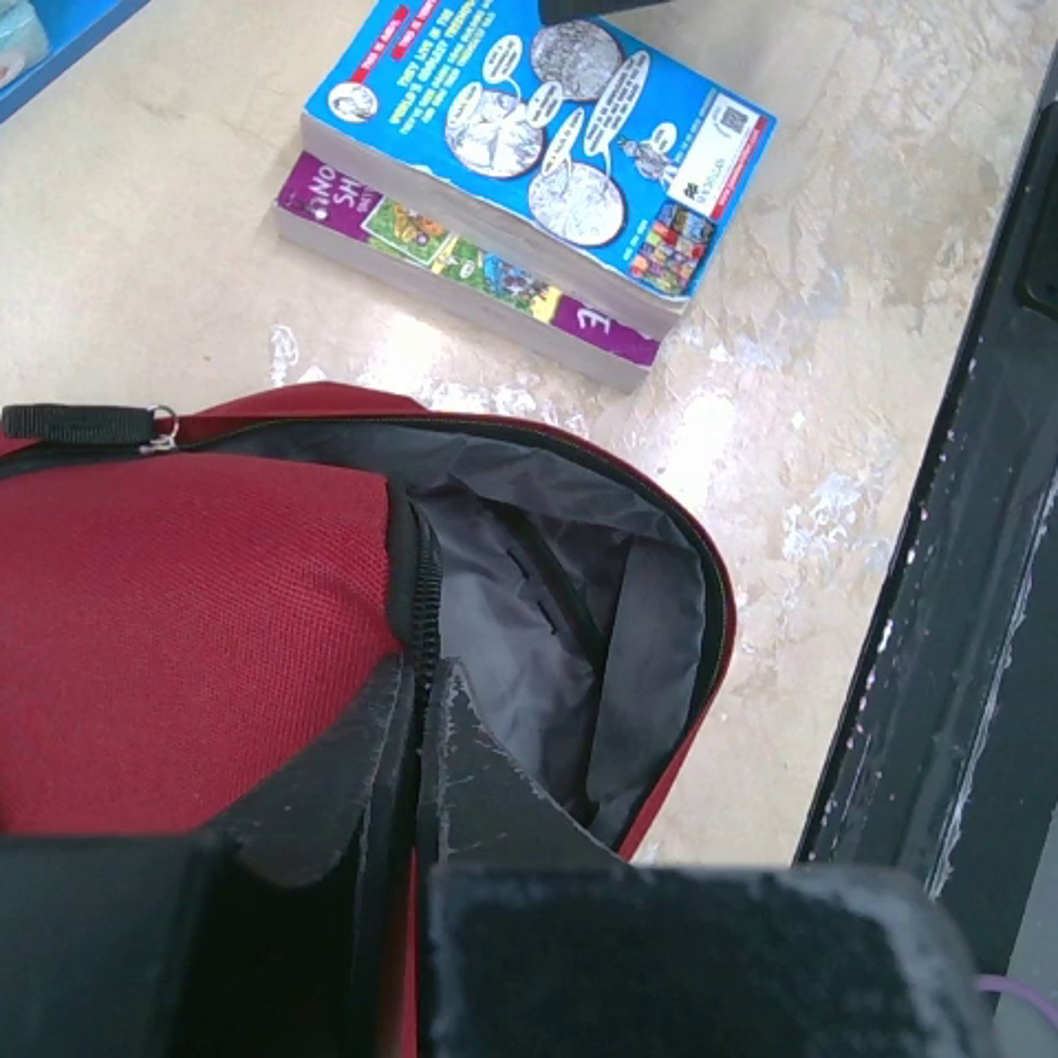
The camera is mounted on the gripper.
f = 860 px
true width of the book @ <333, 214>: 3.2 cm
measured depth of the red bag: 17.9 cm
the book @ <333, 214> real-world length: 19.5 cm
